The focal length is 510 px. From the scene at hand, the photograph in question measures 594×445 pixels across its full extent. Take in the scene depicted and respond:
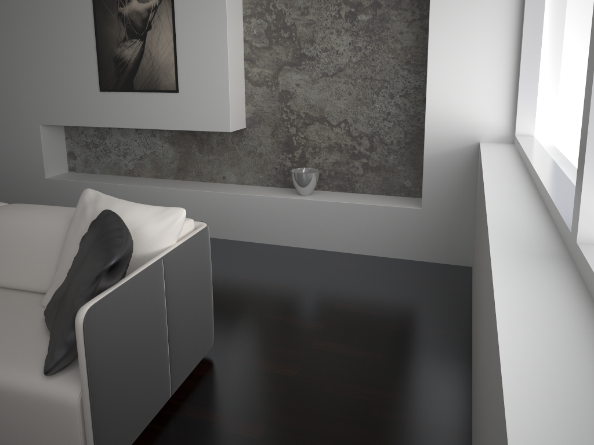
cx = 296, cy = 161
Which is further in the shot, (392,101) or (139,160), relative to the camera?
(139,160)

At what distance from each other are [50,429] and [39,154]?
11.1 ft

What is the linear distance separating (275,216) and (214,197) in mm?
533

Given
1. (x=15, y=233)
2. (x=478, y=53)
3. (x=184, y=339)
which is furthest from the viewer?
(x=478, y=53)

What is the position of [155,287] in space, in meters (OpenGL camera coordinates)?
(-0.53, -0.48, -1.92)

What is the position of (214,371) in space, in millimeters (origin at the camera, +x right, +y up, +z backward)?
(-377, -969, -2348)

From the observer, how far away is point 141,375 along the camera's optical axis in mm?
1858

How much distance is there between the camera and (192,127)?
4.01 m

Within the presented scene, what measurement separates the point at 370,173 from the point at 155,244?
2169 millimetres

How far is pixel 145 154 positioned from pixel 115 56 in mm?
898

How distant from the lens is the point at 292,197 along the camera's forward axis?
12.7 ft

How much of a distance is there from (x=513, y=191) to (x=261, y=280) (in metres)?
1.80

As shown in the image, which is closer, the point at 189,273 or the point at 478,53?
the point at 189,273

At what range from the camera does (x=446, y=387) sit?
7.28 feet

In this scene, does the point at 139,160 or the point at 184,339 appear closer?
the point at 184,339

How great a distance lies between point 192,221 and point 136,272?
53 cm

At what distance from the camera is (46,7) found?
13.9 ft

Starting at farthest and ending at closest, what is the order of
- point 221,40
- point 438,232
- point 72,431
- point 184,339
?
point 221,40 → point 438,232 → point 184,339 → point 72,431

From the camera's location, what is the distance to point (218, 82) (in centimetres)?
387

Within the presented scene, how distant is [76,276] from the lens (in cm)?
186

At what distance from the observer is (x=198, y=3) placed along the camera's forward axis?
3.81 meters

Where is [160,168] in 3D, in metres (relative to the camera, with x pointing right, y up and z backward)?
(-1.21, -0.07, -4.52)

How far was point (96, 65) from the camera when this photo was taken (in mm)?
4196
